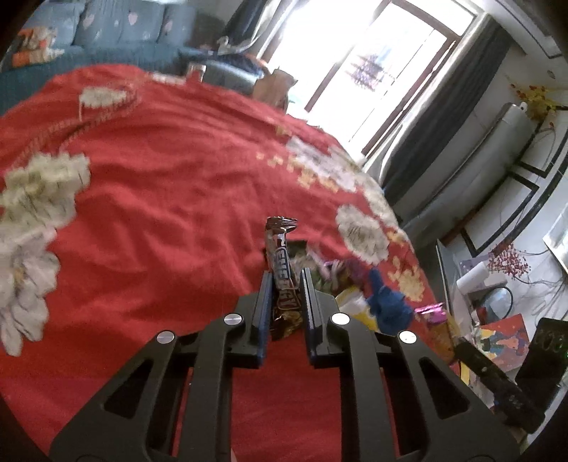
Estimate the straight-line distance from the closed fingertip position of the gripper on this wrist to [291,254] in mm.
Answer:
63

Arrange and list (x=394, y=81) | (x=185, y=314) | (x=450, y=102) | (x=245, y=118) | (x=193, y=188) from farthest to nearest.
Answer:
(x=394, y=81) → (x=450, y=102) → (x=245, y=118) → (x=193, y=188) → (x=185, y=314)

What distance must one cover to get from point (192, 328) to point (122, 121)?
0.905 ft

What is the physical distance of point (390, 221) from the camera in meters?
0.394

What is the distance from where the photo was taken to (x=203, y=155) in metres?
0.244

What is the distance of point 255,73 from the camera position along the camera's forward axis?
1655 millimetres

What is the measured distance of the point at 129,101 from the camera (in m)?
0.238

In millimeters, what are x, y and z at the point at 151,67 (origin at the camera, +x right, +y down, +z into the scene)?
(-972, -1164, 1058)

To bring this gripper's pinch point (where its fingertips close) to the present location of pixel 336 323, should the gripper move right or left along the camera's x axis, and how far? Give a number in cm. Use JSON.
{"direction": "right", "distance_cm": 2.0}

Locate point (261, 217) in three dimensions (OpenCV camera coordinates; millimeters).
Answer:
(-23, -9, 228)

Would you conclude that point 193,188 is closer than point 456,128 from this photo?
Yes

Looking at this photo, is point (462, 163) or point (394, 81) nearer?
point (462, 163)

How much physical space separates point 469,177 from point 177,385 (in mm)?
2007

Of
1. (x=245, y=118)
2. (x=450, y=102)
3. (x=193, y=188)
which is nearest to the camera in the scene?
(x=193, y=188)

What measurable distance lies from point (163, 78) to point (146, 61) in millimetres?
1252

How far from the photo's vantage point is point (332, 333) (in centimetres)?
7.3

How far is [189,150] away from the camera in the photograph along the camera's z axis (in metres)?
0.238

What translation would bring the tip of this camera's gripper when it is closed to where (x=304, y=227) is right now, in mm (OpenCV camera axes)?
(25, -34, 130)

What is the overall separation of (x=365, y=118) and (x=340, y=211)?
2.181 m

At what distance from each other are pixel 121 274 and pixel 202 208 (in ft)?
0.321

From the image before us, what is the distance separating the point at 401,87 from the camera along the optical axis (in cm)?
167.0

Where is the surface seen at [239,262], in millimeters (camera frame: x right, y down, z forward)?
(-37, 30, 178)

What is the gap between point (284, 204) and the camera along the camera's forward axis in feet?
0.872

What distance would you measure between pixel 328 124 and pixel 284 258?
248.0cm

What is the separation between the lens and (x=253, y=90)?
0.818 m

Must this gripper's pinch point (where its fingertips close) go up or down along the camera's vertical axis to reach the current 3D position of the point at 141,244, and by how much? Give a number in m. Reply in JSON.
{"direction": "up", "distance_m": 0.021}
